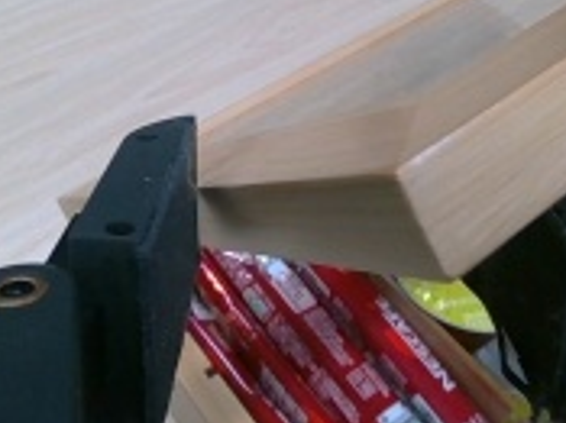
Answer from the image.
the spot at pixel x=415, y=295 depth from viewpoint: 9.8 inches
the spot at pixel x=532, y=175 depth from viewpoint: 2.9 inches
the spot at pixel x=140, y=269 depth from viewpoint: 2.9 inches
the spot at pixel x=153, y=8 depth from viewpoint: 18.1 inches
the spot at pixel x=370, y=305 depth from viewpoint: 9.8 inches
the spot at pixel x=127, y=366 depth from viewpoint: 3.1 inches
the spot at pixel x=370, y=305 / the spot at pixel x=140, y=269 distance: 7.1 inches
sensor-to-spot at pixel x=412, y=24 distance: 12.7 inches
